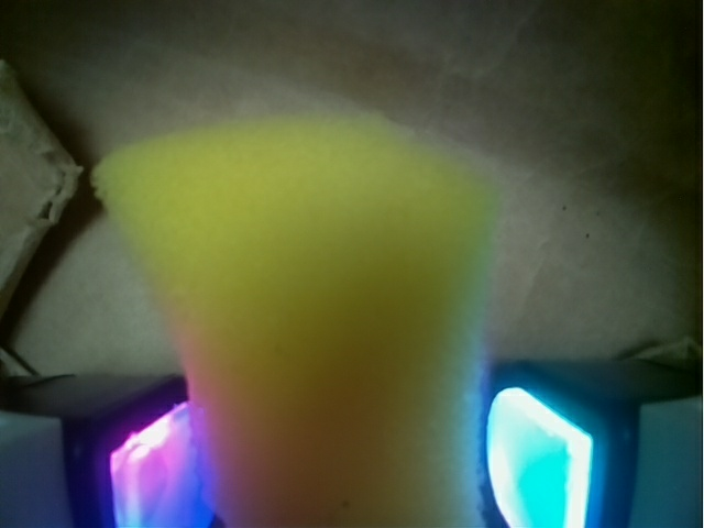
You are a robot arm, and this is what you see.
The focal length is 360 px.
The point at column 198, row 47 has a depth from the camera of 64 mm.
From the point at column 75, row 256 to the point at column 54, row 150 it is 19 mm.
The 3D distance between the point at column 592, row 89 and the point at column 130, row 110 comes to 84 mm.
